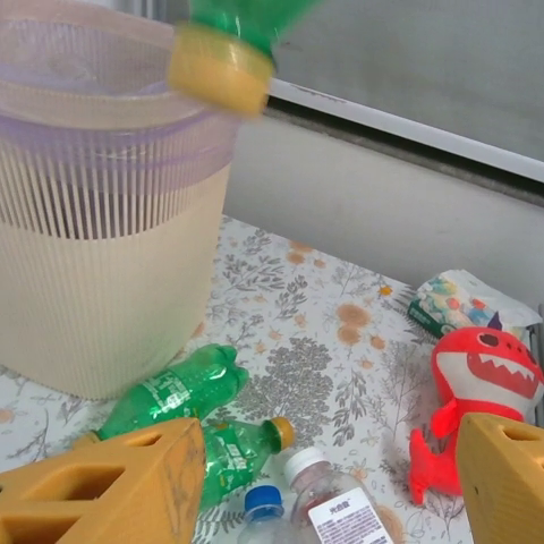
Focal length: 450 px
In the camera image, the green bottle at x=188, y=390 is absent from which side of the red shark toy: right or left?
=> right
If the red shark toy slides right in the image, does the sideways gap between it and the green bottle at x=188, y=390 get smaller?
=> no
After mirroring the image left-to-right, on which side of the gripper, left or right, would the yellow cap at x=282, y=424 sit?
=> right
Looking from the bottom of the picture upward, is the red shark toy seen later than the white-capped bottle at x=334, y=509?
=> yes
